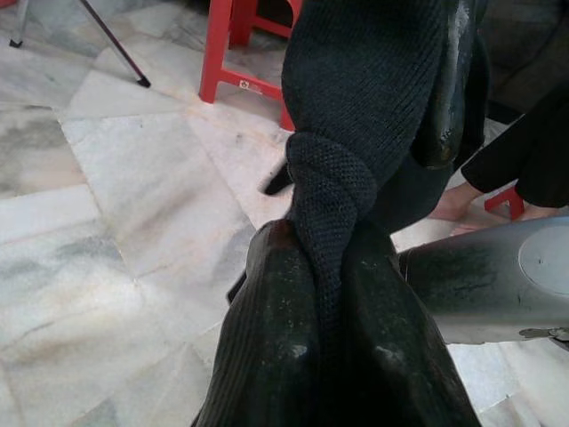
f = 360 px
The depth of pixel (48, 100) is 102.0 centimetres.
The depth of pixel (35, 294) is 76.2 centimetres.
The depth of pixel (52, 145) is 95.0 centimetres.
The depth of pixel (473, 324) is 27.5 centimetres.
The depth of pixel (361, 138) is 7.7 centimetres.
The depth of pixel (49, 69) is 107.9 centimetres.
